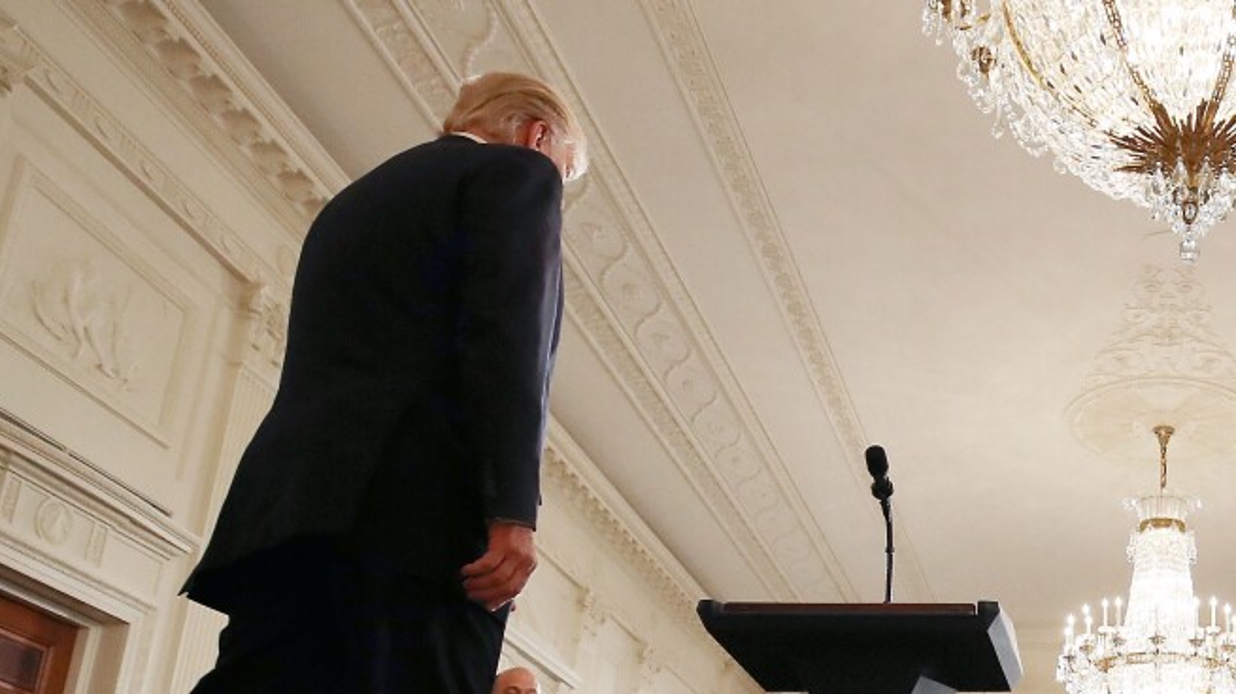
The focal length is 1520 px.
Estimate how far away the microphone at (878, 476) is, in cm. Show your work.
Edge pixels: (873, 445), (885, 502)
Actual span across the view ≈ 11.8 cm
Apparent span = √((885 - 873)² + (502 - 445)²) = 58 px
Distance from the camera = focal length × actual span / apparent span = 1520 × 11.8 / 58 = 309.2 cm
